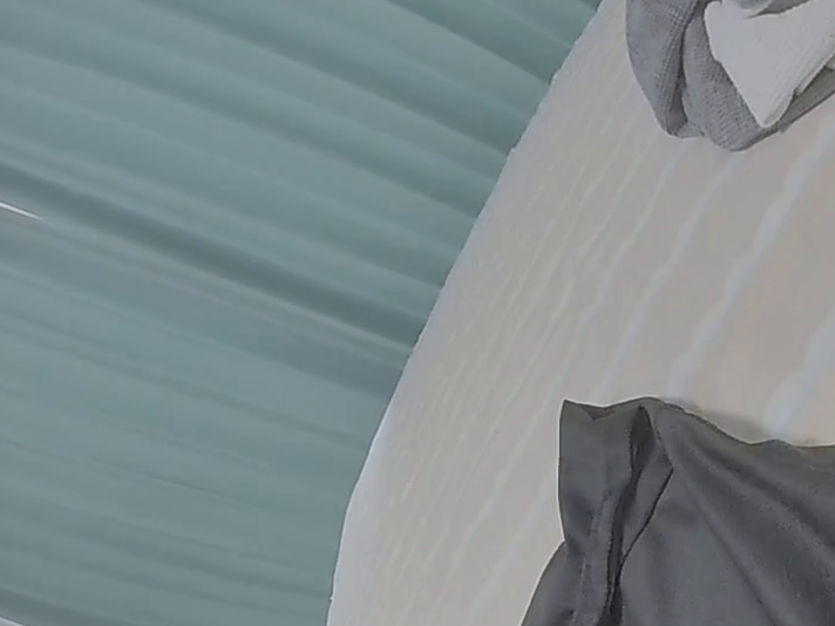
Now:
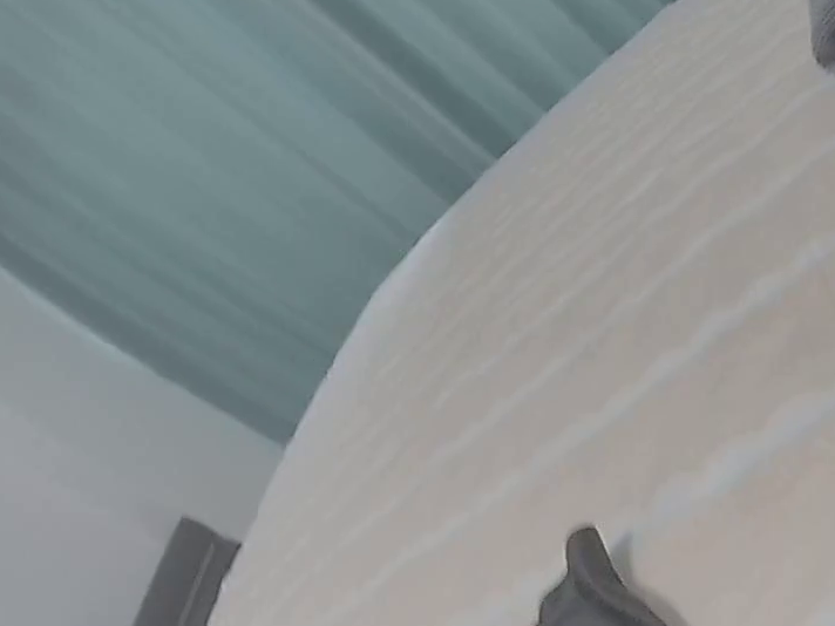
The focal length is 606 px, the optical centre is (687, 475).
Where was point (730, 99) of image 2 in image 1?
[607, 196]
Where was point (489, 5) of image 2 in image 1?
[354, 209]
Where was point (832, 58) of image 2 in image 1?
[679, 123]
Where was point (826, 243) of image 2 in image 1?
[745, 264]
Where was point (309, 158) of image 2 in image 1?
[240, 408]
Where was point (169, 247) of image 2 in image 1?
[137, 537]
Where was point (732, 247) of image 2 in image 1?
[667, 307]
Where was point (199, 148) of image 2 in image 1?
[135, 433]
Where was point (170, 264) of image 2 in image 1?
[144, 552]
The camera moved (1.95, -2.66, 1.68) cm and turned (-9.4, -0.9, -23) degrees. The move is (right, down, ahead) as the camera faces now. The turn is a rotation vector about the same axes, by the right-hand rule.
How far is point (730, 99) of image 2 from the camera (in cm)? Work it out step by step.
In image 1: (607, 196)
Lens distortion: too large to triangulate
Depth ≈ 42.6 cm
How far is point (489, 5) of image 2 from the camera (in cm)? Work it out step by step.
In image 1: (354, 209)
Lens distortion: too large to triangulate
Depth ≈ 109.2 cm
